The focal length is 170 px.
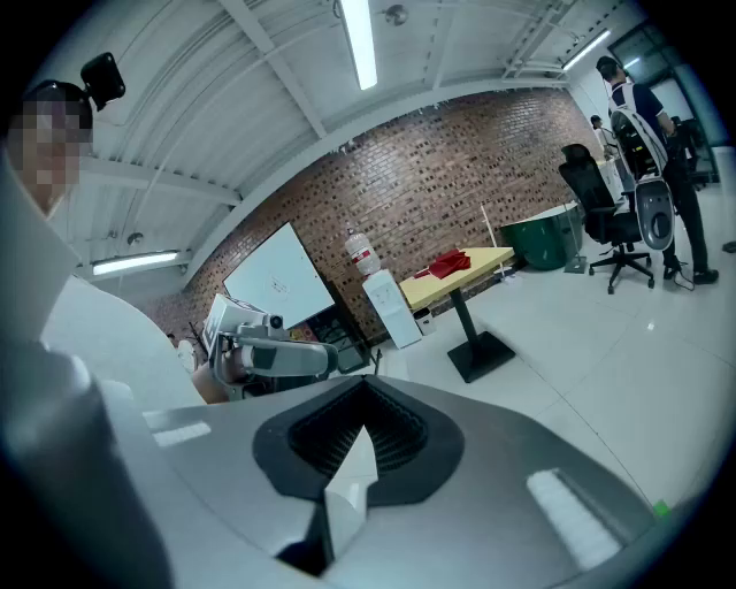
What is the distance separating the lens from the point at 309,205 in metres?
1.984

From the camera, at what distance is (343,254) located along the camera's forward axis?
208.1cm

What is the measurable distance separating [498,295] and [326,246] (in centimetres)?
212.5

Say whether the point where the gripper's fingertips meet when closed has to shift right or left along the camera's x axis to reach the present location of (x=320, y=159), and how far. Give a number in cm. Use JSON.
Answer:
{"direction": "left", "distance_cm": 56.9}

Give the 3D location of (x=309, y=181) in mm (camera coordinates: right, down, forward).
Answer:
(-705, -1391, 1915)

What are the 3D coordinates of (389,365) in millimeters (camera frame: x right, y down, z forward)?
(239, 761, 1723)

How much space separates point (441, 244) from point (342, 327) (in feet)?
4.888

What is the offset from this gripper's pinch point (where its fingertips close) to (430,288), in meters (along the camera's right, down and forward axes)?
(0.342, -0.074, 0.769)

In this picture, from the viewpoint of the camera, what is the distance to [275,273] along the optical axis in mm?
1597

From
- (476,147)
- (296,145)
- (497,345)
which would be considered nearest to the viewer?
(497,345)

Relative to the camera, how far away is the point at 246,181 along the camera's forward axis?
196.9cm

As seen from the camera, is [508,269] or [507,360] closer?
[507,360]

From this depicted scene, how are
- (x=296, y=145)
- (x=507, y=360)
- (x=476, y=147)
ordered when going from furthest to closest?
(x=296, y=145) > (x=476, y=147) > (x=507, y=360)

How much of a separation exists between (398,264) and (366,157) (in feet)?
4.494

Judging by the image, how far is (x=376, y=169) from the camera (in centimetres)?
181.8

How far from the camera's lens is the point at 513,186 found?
1.659 m

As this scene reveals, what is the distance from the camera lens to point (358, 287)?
215.2 cm

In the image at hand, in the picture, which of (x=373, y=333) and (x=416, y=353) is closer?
(x=416, y=353)

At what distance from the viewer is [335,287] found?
2147 millimetres

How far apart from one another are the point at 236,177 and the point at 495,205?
340.1 centimetres

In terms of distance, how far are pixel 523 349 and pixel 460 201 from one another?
171.0 centimetres

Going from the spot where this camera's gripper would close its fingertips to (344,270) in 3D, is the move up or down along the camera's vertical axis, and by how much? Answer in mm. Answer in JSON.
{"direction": "up", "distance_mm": 315}

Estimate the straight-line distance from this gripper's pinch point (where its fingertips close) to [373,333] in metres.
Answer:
2.219

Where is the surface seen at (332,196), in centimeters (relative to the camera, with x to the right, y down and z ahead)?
(-40.2, -116.2, 193.4)

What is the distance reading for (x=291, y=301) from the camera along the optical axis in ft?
5.377

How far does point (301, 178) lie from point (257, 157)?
68.6 cm

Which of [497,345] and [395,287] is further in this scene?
[395,287]
